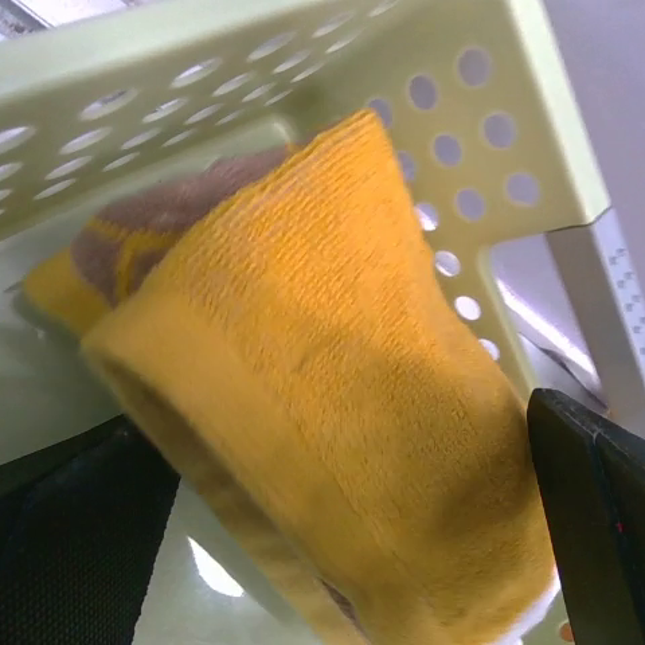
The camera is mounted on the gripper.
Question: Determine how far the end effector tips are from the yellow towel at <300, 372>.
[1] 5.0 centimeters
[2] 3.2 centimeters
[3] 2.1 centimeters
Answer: 1

